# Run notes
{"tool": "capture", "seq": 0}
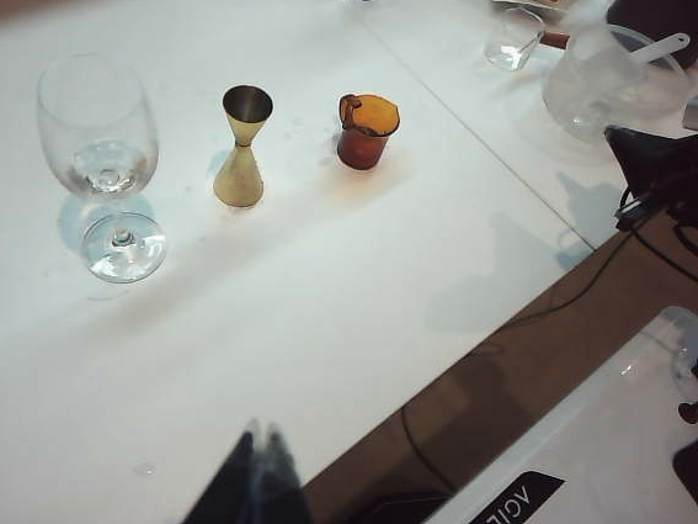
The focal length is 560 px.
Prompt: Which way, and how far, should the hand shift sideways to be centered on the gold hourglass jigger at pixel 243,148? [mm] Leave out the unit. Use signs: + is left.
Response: 62

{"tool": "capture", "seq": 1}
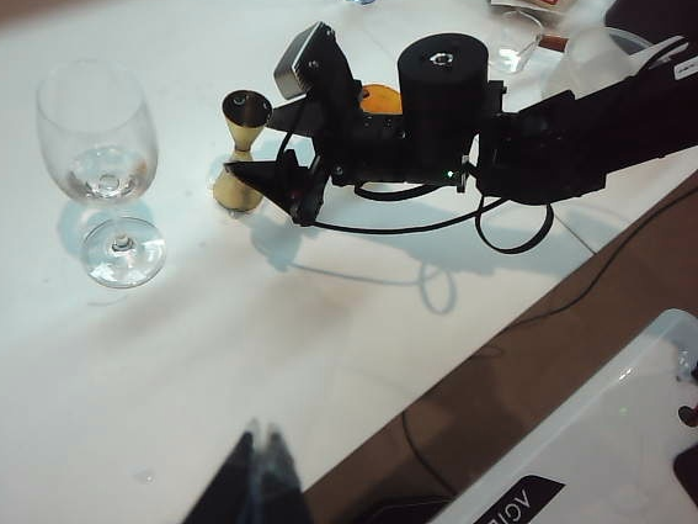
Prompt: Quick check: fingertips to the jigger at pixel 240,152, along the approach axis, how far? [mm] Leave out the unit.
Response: 428

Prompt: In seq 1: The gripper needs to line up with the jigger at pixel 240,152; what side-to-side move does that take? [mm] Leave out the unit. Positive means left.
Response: 64

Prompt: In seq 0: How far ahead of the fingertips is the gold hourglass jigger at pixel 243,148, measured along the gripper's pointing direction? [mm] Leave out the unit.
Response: 429

